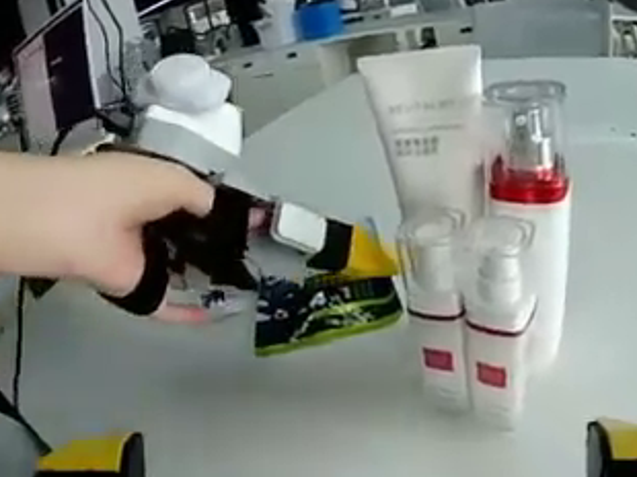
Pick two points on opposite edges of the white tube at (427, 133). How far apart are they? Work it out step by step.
Physical size ≈ 4.8 cm
Endpoints: (381, 137), (480, 130)
Apparent size = sqrt((480 - 381)^2 + (137 - 130)^2) = 99 px
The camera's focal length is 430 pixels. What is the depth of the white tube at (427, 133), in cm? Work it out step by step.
Depth = focal length * physical size / apparent size = 430 * 4.8 / 99 = 20.8 cm
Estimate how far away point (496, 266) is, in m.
0.163
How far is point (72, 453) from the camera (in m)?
0.079
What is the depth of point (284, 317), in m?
0.336
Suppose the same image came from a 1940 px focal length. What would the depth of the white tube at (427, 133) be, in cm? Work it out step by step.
Depth = focal length * physical size / apparent size = 1940 * 4.8 / 99 = 94.1 cm
